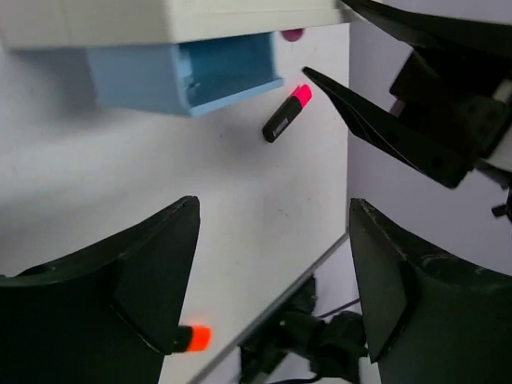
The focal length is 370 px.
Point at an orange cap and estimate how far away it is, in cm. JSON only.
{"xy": [201, 333], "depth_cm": 40.5}
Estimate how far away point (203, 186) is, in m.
0.39
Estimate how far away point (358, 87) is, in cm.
70.6
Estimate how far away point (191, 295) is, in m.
0.40
